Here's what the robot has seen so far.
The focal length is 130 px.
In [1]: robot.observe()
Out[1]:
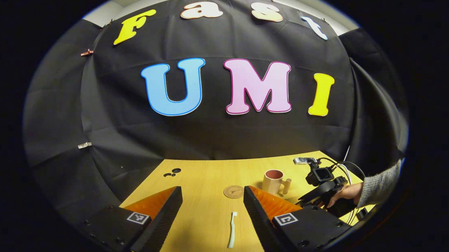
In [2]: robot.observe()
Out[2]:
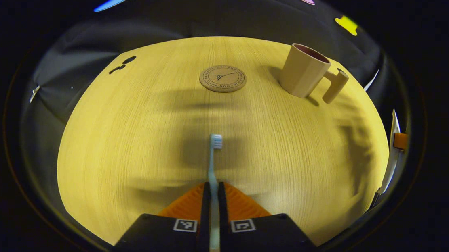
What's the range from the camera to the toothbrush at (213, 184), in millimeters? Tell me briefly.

About 136 millimetres from the camera.

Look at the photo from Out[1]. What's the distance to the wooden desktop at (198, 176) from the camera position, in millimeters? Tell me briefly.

About 614 millimetres from the camera.

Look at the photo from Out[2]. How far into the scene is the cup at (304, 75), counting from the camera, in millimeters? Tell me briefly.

I'd estimate 180 millimetres.

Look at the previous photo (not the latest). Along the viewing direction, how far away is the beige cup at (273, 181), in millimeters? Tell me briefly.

Depth: 413 millimetres.

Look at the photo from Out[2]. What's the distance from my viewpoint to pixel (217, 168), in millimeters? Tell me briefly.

Estimated at 159 millimetres.

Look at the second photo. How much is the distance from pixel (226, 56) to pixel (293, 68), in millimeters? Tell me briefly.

Close to 203 millimetres.

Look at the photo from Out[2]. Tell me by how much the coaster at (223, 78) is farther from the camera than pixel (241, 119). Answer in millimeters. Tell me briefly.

My estimate is 48 millimetres.

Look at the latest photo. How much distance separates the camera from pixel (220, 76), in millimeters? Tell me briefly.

Looks like 254 millimetres.

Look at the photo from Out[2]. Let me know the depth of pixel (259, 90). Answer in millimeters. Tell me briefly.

I'd say 240 millimetres.

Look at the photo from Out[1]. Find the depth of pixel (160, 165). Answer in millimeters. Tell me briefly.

It's about 703 millimetres away.

